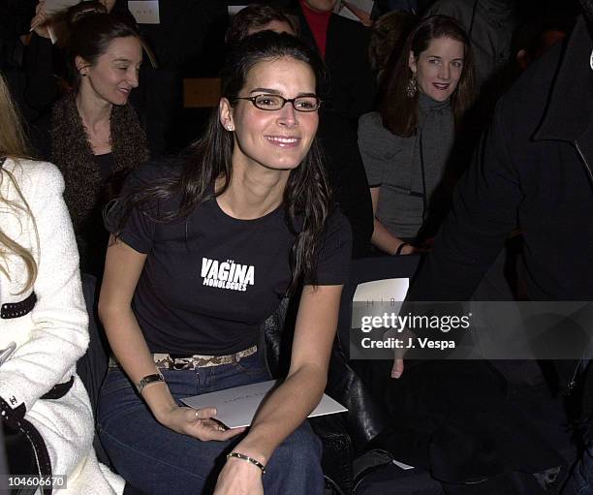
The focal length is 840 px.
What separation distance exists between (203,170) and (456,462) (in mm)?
997

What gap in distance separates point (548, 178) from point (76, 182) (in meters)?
2.02

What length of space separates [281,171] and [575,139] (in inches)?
28.5

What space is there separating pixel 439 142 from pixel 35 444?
7.93ft

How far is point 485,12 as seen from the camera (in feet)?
14.8

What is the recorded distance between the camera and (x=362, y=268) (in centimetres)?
247

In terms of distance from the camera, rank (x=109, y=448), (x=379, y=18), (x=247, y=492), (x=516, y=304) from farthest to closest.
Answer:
1. (x=379, y=18)
2. (x=516, y=304)
3. (x=109, y=448)
4. (x=247, y=492)

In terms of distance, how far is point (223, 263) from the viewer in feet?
6.80

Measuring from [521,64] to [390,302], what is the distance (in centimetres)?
174

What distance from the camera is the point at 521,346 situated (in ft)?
8.16

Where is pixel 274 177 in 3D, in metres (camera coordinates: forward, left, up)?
(2.06, 0.05, 0.17)

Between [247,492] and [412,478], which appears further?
[412,478]

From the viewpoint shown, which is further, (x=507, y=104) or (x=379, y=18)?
(x=379, y=18)

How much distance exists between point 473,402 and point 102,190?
5.54 ft

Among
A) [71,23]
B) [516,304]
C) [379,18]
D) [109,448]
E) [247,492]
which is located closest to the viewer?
[247,492]

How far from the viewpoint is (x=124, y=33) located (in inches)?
136

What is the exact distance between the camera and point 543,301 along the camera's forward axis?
1948mm

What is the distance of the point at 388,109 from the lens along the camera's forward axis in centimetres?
356

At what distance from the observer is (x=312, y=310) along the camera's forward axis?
6.73 feet

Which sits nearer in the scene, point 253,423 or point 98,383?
point 253,423

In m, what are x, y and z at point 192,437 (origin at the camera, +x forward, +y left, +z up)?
(1.90, 0.24, -0.43)

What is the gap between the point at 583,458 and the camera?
1.65 meters

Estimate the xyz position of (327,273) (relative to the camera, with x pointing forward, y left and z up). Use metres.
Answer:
(2.08, -0.08, -0.06)
